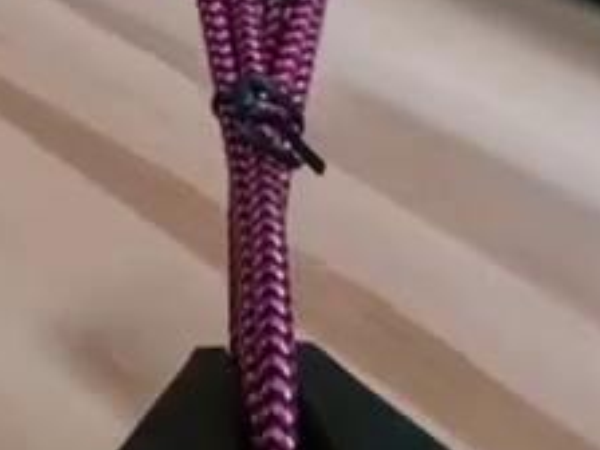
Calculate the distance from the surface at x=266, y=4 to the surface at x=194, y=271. About 11.2 centimeters
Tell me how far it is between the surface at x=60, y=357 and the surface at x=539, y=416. About 10.6 centimeters
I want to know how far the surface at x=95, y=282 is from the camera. About 20.7 centimeters
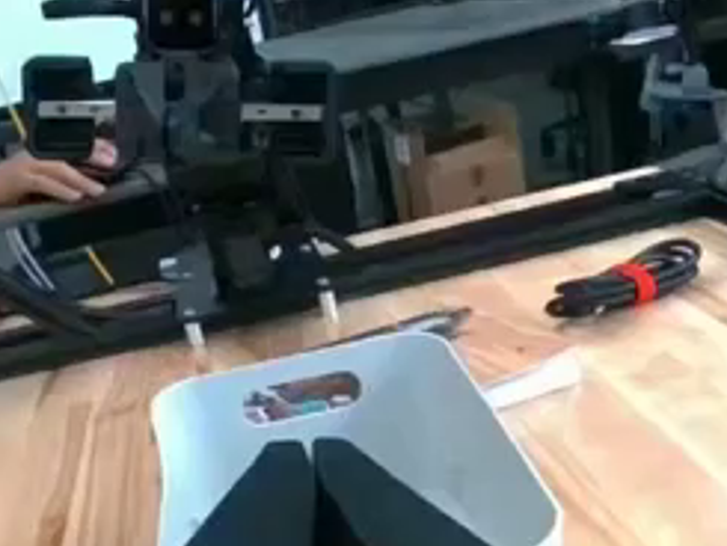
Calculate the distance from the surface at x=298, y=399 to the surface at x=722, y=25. About 218.6 centimeters
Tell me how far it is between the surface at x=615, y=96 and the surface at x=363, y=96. About 261.7 centimeters
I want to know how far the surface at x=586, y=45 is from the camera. About 119.2 centimeters
